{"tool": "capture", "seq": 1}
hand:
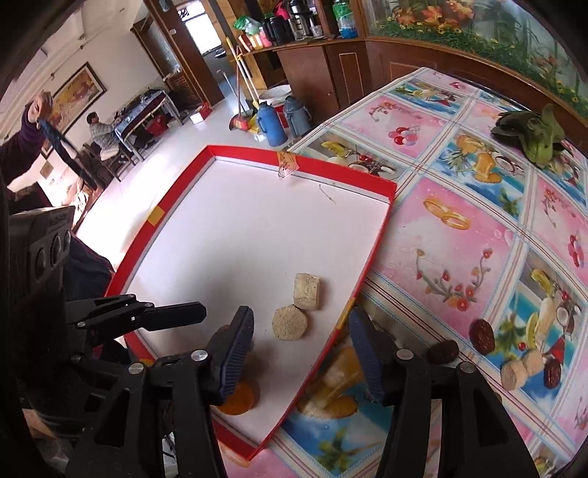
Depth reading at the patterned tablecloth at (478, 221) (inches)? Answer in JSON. {"result_in": 6.9}
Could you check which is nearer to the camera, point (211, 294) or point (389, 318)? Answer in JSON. {"result": "point (389, 318)"}
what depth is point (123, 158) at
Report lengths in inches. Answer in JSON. {"result_in": 101.8}
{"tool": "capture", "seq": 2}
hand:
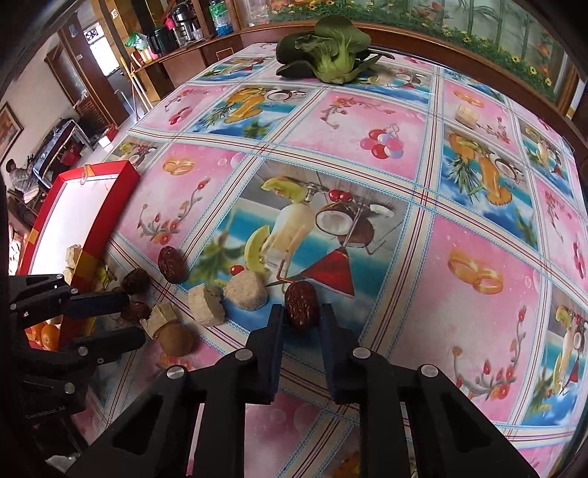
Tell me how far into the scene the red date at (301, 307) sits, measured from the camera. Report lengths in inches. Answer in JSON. {"result_in": 4.6}
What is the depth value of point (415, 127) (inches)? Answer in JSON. {"result_in": 7.5}
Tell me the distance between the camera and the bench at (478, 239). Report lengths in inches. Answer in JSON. {"result_in": 5.3}
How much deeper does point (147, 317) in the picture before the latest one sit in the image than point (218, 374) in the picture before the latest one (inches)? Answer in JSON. {"result_in": 2.7}
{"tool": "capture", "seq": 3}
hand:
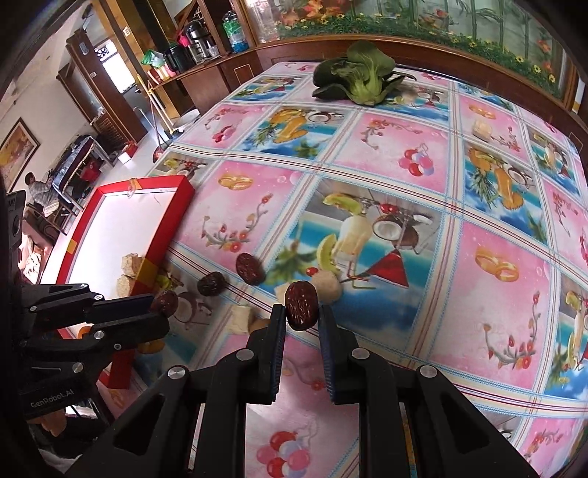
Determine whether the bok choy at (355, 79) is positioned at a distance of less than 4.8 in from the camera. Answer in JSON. {"result": false}
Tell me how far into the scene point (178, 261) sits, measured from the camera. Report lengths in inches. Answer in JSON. {"result_in": 8.5}
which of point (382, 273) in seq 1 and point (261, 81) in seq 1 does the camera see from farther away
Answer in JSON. {"result": "point (261, 81) in seq 1"}
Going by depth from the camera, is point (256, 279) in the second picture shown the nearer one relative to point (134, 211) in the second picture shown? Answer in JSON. {"result": true}
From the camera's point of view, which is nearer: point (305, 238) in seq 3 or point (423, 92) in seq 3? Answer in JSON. {"result": "point (305, 238) in seq 3"}
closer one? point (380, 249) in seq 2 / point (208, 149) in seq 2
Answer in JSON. {"result": "point (380, 249) in seq 2"}
